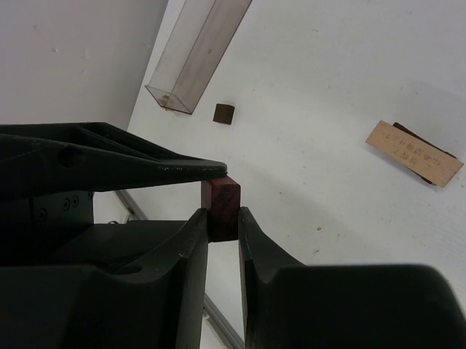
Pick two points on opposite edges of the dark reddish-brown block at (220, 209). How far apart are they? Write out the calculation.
Physical span ≈ 1.6 cm
Edge pixels: (207, 209), (239, 209)
Apparent span = 239 - 207 = 32 px
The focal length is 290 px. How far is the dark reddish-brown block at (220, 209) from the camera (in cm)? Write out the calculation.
Distance from the camera = focal length · physical span / apparent span = 290 · 1.6 / 32 = 14.5 cm
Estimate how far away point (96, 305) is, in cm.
3.4
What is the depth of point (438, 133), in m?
0.269
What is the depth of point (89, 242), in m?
0.143
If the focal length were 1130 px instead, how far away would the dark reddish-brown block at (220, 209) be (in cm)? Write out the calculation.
Distance from the camera = focal length · physical span / apparent span = 1130 · 1.6 / 32 = 56.5 cm
